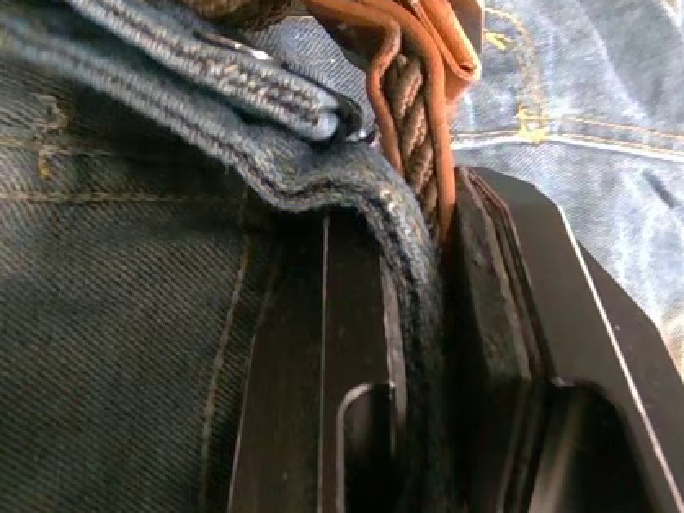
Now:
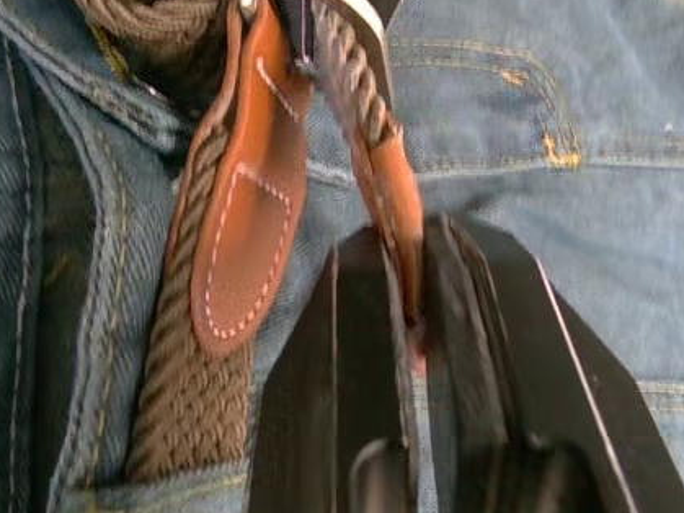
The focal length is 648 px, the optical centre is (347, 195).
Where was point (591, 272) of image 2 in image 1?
hidden
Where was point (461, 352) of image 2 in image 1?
on the gripper
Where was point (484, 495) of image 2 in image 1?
on the gripper
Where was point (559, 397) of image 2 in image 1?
on the gripper
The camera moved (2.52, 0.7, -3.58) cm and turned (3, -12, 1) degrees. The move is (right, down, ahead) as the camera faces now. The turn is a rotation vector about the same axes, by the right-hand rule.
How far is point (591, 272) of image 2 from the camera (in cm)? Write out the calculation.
In image 1: hidden, so can't triangulate
Estimated depth ≈ 21.9 cm
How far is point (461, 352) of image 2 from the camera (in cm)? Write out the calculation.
In image 1: it moves with the camera, so can't triangulate
Estimated depth ≈ 6.8 cm
